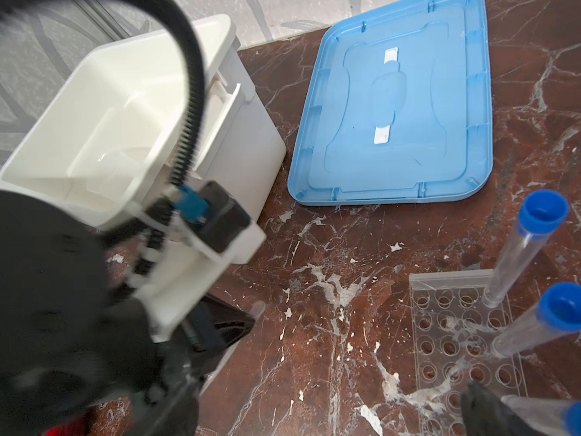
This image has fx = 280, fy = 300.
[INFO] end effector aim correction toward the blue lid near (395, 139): 9.3 centimetres right and 3.0 centimetres up.
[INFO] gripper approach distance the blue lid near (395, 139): 30.6 centimetres.
